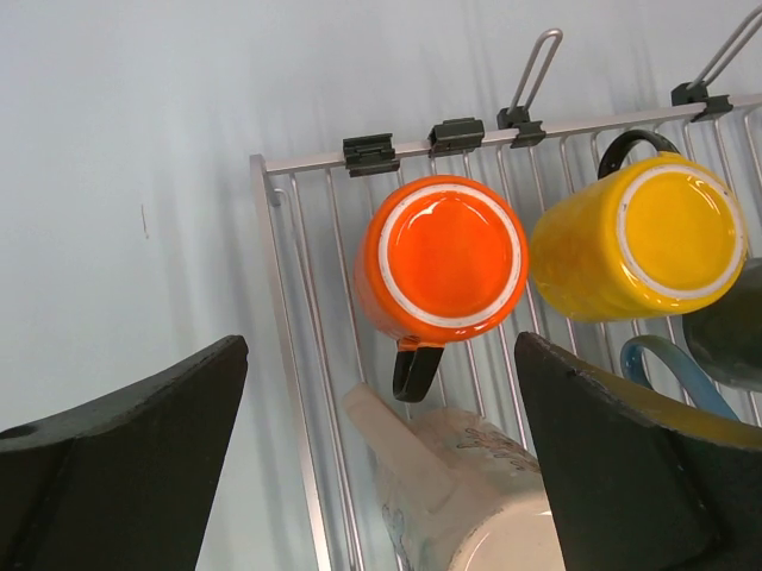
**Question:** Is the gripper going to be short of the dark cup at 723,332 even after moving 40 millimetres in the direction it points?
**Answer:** Yes

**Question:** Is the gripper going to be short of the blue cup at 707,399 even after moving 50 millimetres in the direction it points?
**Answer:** No

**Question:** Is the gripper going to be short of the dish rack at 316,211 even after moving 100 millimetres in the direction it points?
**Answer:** Yes

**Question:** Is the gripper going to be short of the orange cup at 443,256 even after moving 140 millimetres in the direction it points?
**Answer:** No

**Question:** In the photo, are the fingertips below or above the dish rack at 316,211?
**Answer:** Below

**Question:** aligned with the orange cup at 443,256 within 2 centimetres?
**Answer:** No

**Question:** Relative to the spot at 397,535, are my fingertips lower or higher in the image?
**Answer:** Higher

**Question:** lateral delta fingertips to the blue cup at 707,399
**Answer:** Right by 0.168 metres

